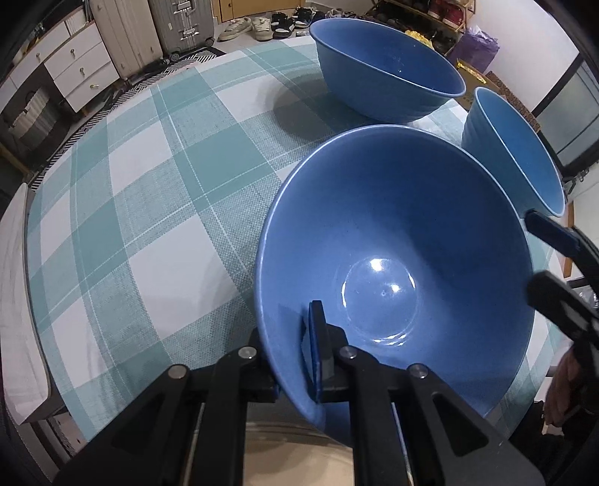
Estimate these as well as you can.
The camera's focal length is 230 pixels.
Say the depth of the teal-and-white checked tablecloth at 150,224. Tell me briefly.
The depth is 0.163 m.
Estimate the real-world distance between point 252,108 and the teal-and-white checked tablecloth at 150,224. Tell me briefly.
0.153 m
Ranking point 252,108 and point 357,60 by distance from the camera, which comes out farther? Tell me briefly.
Looks like point 252,108.
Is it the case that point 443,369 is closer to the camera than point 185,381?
no
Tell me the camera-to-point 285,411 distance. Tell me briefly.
About 0.130 m from the camera.
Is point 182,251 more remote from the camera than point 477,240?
yes
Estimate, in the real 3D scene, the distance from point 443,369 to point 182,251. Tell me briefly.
~0.203 m
